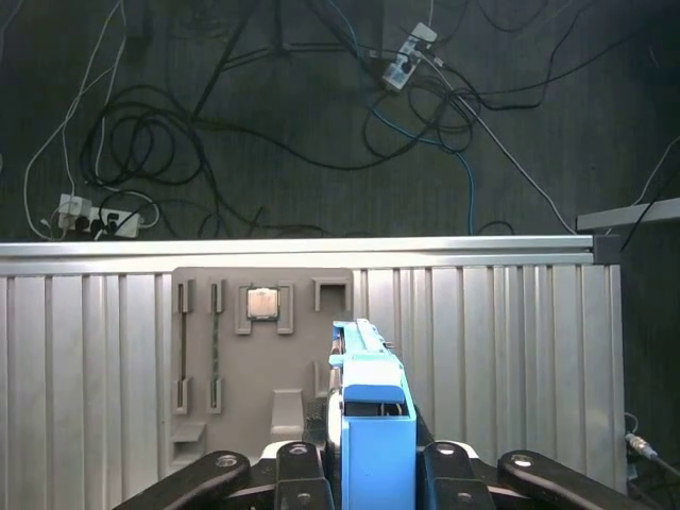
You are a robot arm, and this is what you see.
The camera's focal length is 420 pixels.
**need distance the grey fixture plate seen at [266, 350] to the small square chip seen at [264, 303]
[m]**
approx. 0.05 meters

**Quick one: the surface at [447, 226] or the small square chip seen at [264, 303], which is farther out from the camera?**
the surface at [447, 226]

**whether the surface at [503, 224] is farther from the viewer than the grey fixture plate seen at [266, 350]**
yes

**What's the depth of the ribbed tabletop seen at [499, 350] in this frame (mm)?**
approx. 512 millimeters

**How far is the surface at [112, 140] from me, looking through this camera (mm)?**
approx. 1237 millimeters

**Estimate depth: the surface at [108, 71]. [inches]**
approx. 49 inches

